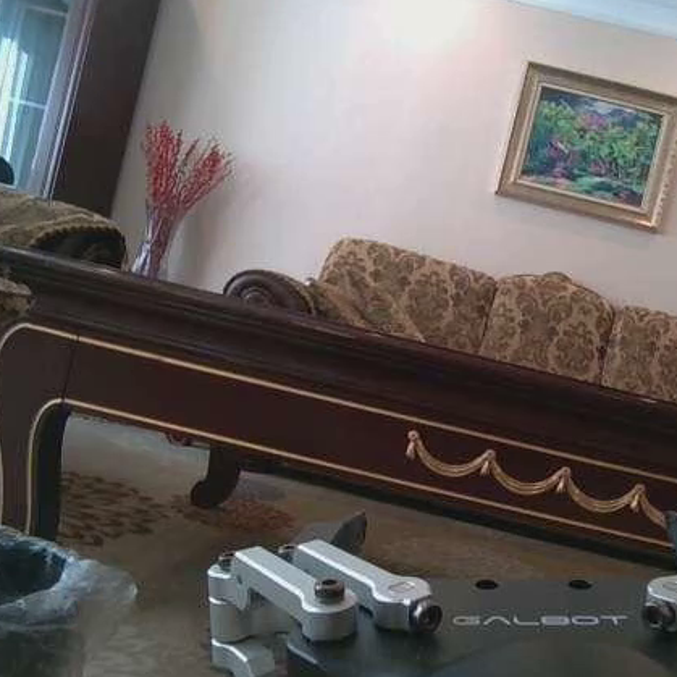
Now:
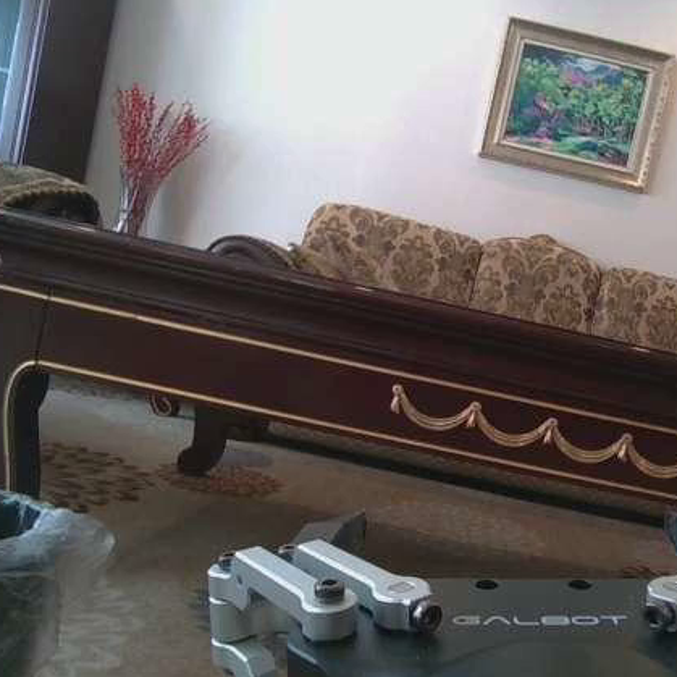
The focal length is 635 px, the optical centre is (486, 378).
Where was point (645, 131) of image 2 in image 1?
[659, 173]
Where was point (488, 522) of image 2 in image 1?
[497, 562]
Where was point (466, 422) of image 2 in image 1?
[479, 469]
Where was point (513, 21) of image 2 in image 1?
[531, 66]
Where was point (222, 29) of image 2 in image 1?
[249, 70]
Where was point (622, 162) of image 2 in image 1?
[636, 202]
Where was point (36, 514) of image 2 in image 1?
[62, 562]
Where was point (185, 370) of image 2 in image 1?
[205, 412]
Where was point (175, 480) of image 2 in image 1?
[188, 513]
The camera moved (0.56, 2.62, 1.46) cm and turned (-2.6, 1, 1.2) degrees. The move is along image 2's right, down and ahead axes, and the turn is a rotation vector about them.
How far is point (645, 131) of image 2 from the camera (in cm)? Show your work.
In image 1: (659, 173)
Lens distortion: small
Corrected for the turn = (659, 173) rotated by (2.6, -1, -1.2) degrees = (645, 138)
Parallax in y = 138 - 131 = 7 px, too small to triangulate
Estimated depth ≈ 294.9 cm
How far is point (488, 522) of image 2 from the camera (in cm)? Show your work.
In image 1: (497, 562)
Lens distortion: small
Corrected for the turn = (497, 562) rotated by (2.6, -1, -1.2) degrees = (489, 531)
Parallax in y = 531 - 522 = 9 px, too small to triangulate
Estimated depth ≈ 172.7 cm
